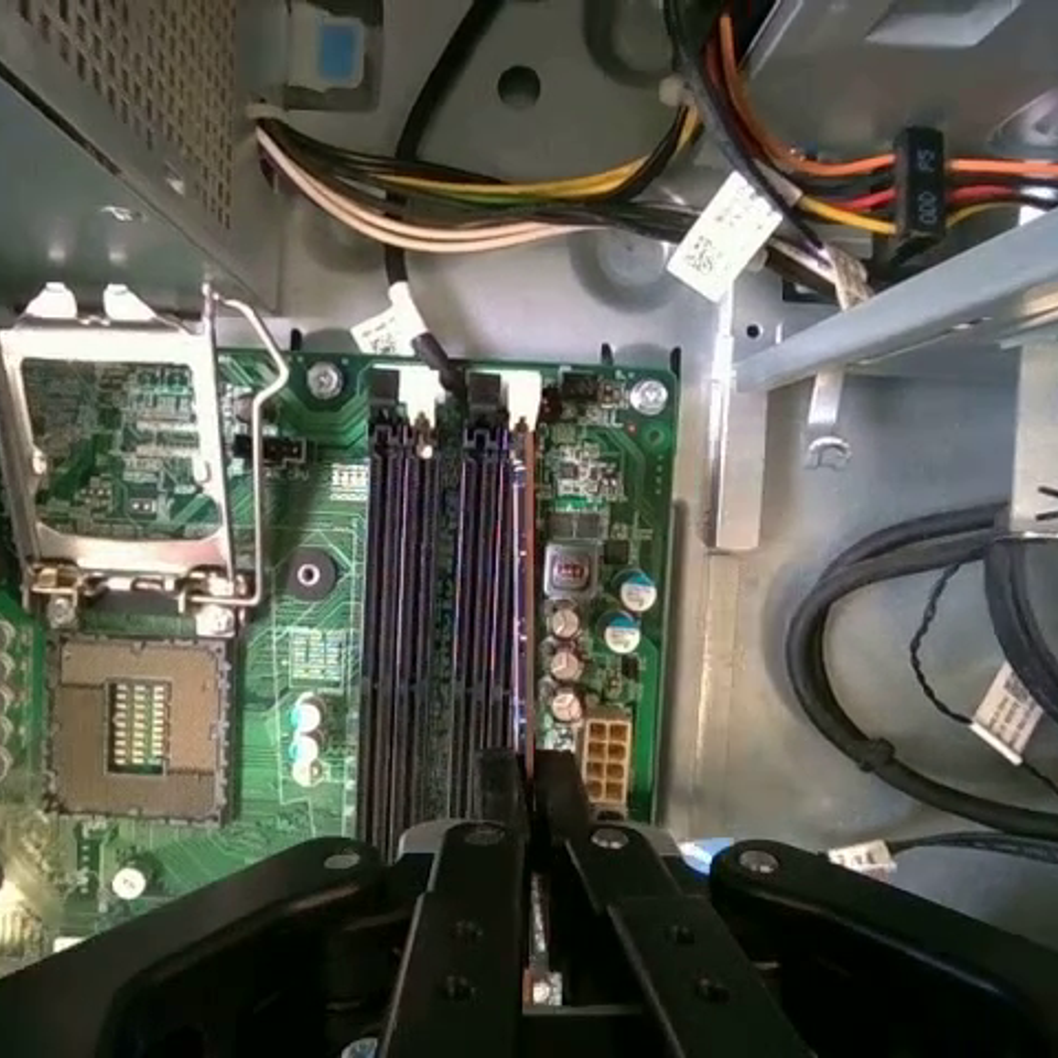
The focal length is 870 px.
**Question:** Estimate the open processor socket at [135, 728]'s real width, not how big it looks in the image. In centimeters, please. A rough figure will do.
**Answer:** Around 4 centimeters

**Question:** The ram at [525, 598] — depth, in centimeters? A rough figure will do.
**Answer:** Around 18 centimeters

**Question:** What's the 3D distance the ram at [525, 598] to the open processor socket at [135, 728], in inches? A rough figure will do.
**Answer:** Around 4 inches

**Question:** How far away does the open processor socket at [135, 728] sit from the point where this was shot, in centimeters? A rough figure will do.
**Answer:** Around 20 centimeters

